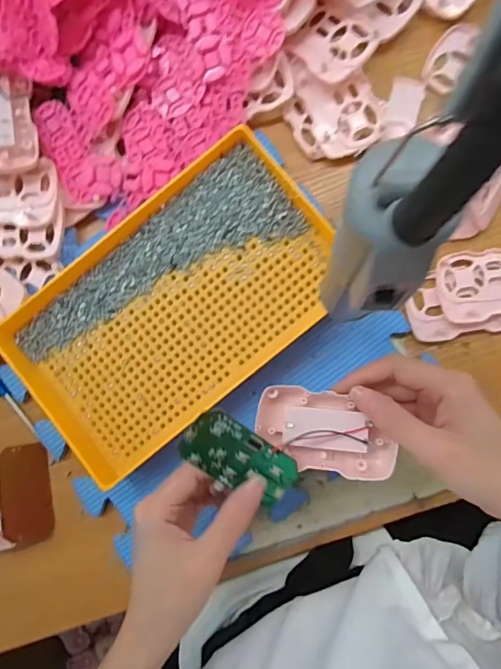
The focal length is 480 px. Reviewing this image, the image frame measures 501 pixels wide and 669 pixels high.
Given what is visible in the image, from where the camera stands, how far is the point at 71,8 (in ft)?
1.207

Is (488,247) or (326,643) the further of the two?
(488,247)

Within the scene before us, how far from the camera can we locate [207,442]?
0.936 ft

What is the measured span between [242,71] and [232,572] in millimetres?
386

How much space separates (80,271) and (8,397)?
0.400ft

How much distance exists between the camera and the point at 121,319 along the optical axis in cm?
37.7

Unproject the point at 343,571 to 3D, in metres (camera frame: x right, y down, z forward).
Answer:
(0.069, 0.177, 0.357)

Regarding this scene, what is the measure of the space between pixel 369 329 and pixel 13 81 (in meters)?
0.329

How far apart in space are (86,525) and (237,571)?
12.9 centimetres

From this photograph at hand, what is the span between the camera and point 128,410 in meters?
0.371

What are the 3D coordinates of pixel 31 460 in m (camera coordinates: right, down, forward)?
(-0.177, 0.102, 0.385)

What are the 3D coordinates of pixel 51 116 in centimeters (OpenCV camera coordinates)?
(-15.3, -16.7, 37.6)

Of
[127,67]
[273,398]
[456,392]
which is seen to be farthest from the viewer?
[127,67]

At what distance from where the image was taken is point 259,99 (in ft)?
1.272

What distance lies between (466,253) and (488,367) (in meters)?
0.090

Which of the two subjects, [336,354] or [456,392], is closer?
[456,392]

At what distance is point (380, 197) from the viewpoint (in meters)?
0.393

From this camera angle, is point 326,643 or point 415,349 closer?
point 326,643

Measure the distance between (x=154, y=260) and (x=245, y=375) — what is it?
0.370 ft

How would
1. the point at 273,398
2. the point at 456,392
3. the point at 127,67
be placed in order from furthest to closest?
1. the point at 127,67
2. the point at 273,398
3. the point at 456,392

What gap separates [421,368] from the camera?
11.42 inches

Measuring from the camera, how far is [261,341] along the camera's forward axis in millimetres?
368

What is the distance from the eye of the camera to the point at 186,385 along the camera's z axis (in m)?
0.369
